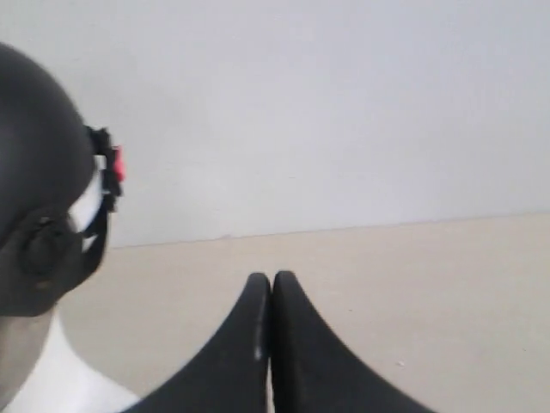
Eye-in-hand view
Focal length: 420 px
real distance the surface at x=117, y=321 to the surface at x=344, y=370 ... 60 cm
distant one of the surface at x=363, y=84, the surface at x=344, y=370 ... the surface at x=363, y=84
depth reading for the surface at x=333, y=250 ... 69 cm
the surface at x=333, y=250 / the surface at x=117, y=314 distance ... 34 cm
